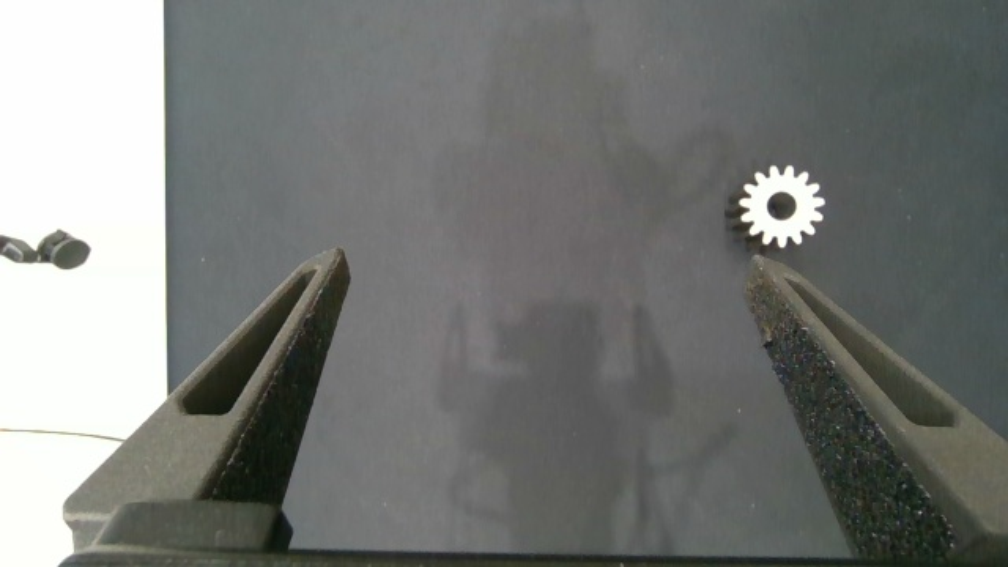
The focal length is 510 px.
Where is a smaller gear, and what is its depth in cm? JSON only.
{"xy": [775, 213], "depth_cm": 28.5}
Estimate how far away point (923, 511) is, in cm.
6.9
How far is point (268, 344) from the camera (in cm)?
9.5
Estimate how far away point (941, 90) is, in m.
0.279
